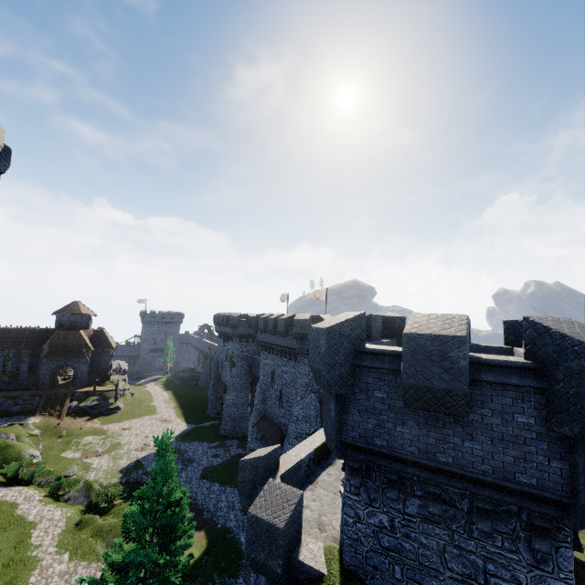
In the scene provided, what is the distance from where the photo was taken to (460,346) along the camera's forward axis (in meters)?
6.41

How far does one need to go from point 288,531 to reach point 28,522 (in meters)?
22.7

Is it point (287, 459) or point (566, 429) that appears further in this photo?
point (287, 459)

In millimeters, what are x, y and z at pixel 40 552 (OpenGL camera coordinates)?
(-15107, -15600, -17547)

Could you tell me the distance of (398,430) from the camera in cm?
739

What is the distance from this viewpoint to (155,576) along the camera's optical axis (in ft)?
43.1

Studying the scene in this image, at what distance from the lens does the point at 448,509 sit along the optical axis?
7.09m

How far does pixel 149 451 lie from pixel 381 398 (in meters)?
37.6

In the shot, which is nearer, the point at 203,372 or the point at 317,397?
the point at 317,397

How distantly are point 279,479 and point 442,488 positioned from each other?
23.1ft

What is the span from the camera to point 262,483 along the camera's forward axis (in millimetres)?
11656

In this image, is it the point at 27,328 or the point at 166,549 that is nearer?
the point at 166,549

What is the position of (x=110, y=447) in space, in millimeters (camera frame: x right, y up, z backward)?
(-22268, -18920, -35719)

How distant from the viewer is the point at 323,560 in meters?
8.70

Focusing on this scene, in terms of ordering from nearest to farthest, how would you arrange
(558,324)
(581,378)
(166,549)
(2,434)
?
(581,378) → (558,324) → (166,549) → (2,434)

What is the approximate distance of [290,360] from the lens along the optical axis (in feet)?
92.2

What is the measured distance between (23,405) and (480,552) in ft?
177

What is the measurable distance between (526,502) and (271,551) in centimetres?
685

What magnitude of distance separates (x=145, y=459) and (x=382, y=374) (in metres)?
36.0

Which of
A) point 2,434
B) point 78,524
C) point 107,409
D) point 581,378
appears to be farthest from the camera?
point 107,409

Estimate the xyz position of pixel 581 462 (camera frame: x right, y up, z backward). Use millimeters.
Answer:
(5482, -3213, -5543)

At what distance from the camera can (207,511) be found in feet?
83.6

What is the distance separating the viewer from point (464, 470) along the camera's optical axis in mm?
6562
